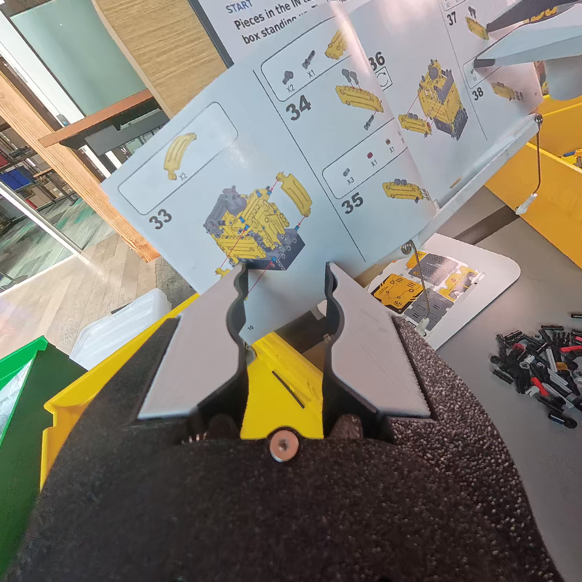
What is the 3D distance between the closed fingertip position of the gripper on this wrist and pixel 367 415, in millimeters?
102

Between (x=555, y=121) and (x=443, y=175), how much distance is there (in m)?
0.397

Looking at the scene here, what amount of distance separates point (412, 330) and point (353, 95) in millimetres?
125

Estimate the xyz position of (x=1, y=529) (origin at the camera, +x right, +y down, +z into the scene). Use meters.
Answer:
(-0.259, 0.214, 0.219)

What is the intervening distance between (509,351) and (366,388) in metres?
0.275

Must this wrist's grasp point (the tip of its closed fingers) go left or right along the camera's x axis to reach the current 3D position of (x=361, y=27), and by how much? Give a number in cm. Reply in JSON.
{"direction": "right", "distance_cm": 4.3}

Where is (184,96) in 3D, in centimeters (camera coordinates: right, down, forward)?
(-5.2, -9.6, 12.1)

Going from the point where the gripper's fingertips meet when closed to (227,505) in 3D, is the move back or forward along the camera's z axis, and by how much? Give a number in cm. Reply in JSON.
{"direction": "back", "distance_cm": 10.9}

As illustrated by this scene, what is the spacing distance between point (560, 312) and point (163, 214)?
1.258 ft

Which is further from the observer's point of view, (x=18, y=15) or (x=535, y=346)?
(x=18, y=15)

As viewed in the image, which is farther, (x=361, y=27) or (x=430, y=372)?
(x=361, y=27)

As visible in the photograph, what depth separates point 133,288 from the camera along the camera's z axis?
204.3 cm

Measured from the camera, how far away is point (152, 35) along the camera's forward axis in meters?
0.113

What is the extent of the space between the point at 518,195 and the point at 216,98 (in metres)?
0.431

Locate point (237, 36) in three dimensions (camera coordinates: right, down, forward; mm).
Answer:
(-27, -129, 124)

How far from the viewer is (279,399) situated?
29.4cm

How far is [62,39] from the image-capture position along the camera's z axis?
2.238 metres

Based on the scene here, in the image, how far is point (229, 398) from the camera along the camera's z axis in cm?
6.8

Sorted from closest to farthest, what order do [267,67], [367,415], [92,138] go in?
1. [367,415]
2. [267,67]
3. [92,138]

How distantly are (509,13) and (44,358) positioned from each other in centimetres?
64.0

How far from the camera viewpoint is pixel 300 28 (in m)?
0.116

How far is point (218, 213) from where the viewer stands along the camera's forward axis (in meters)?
0.134

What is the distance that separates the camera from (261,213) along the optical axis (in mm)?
135

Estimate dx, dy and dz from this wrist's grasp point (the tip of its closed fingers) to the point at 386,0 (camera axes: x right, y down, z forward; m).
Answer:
(0.062, -0.172, 0.004)

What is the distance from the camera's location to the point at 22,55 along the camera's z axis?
2154 millimetres

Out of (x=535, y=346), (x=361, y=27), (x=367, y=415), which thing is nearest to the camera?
(x=367, y=415)

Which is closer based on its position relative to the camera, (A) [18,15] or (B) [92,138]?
(B) [92,138]
